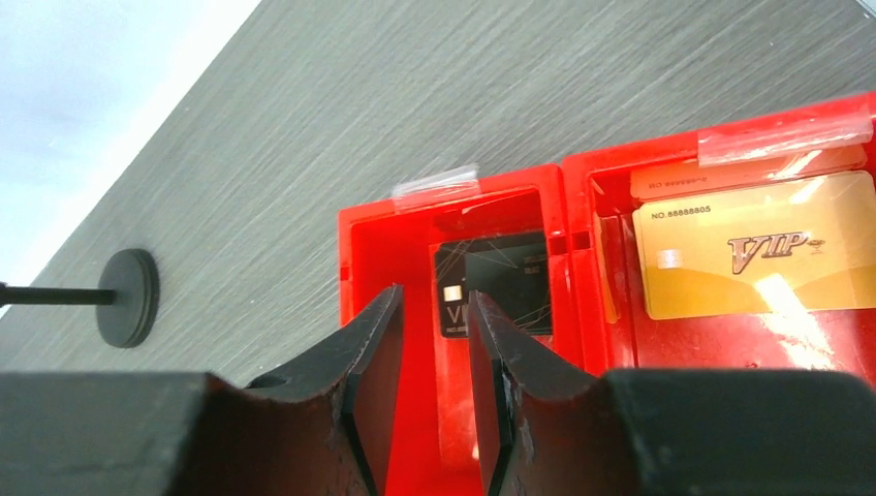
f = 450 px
How far away from the fingertips is the gold card near column 764, row 248? Report lengths in centimetres. Return JSON.
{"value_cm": 15.3}
